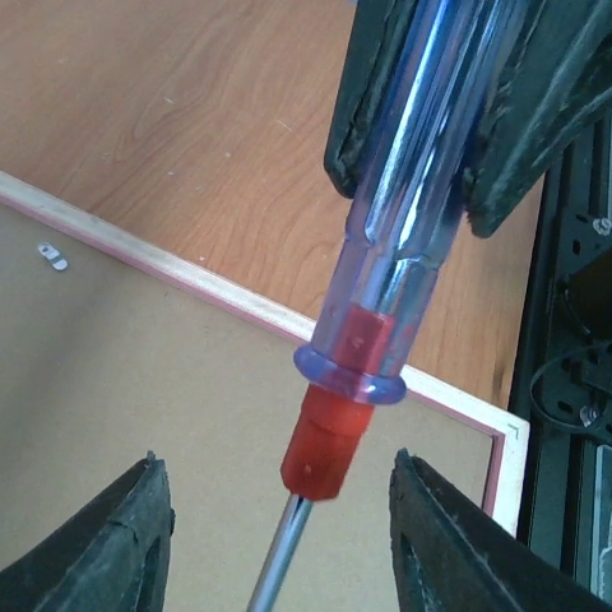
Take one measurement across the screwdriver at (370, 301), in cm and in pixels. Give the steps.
True span ≈ 1.8 cm
Opposite edges: (329, 288), (421, 317)
Span in pixels = √((421 - 329)² + (317 - 288)²) = 96 px
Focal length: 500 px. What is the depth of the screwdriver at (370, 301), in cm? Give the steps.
Distance from the camera = focal length · true span / span in pixels = 500 · 1.8 / 96 = 9.4 cm
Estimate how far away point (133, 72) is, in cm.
39.9
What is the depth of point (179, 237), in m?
0.334
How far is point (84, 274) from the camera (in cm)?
30.7
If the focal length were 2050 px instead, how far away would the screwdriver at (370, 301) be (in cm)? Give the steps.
Distance from the camera = focal length · true span / span in pixels = 2050 · 1.8 / 96 = 38.4 cm
